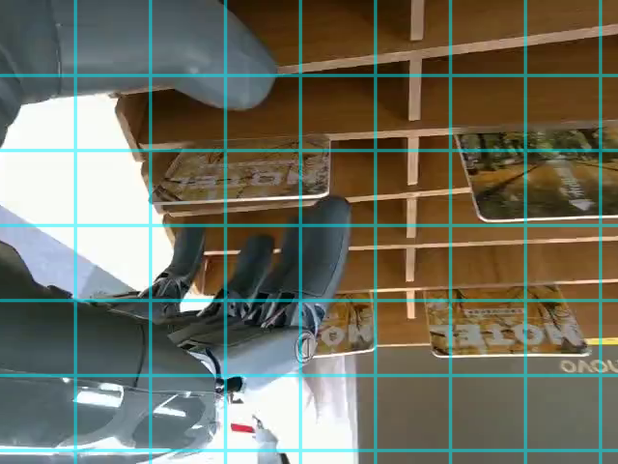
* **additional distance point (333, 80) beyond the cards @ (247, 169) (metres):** 0.022
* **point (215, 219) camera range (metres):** 0.187
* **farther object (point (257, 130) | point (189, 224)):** point (189, 224)
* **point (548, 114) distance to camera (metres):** 0.138
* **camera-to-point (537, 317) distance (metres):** 0.170
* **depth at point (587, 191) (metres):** 0.121
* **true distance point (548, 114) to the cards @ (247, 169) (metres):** 0.097
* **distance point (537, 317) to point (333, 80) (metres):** 0.121
